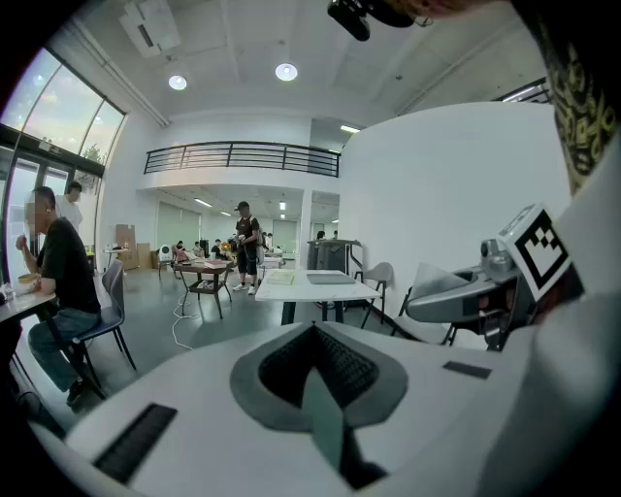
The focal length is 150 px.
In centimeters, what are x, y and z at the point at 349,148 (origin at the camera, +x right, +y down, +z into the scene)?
(96.7, -254.8, 317.2)

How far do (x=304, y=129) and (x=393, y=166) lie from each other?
3.363 metres

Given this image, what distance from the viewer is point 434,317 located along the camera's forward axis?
11.6 cm

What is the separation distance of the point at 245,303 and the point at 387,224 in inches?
97.72

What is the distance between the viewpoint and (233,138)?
129.76 inches

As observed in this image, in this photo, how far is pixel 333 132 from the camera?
445.9cm

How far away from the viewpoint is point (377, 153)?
2146 millimetres

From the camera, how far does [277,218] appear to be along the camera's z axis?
708.4 cm

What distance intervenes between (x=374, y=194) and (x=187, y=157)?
16.482 feet

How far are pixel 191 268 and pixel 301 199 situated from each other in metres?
4.218

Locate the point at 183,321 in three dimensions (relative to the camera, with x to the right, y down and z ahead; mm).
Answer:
(-1521, 868, 1304)

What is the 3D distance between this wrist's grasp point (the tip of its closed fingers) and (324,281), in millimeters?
928

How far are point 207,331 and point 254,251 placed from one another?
151.3 cm

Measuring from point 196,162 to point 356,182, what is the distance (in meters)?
4.361

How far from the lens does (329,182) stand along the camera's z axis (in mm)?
3676

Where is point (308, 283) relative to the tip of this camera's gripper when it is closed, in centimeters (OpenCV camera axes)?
(-2.9, 17.8, 84.5)

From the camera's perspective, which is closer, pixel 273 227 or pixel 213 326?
pixel 213 326

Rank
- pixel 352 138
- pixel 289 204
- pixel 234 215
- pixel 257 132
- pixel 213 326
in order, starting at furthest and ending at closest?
pixel 234 215, pixel 289 204, pixel 257 132, pixel 352 138, pixel 213 326

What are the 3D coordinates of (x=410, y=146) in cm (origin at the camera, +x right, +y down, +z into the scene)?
(130.7, -135.7, 145.6)

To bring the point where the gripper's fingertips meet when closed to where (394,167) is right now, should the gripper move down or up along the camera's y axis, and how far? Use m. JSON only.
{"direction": "up", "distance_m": 1.246}

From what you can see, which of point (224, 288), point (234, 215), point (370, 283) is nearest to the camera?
point (370, 283)

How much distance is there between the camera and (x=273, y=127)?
3.502 meters

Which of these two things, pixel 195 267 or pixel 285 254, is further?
pixel 285 254

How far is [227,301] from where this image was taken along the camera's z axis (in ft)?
6.868

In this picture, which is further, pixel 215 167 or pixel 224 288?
pixel 215 167

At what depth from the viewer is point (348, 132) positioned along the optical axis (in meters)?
4.625

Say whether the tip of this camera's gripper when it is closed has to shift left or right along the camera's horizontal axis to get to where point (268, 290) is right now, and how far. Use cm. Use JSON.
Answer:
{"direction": "left", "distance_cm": 24.3}
